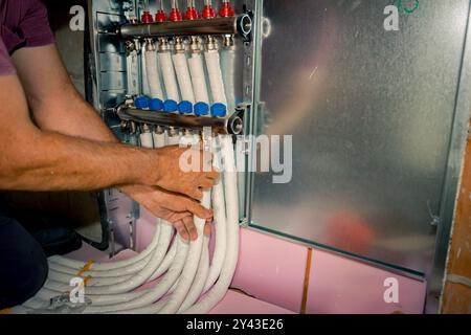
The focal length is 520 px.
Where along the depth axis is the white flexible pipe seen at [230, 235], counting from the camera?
Approximately 1.23 m
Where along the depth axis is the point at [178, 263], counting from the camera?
Approximately 1.28 m
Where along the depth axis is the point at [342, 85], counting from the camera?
Approximately 1.10 m
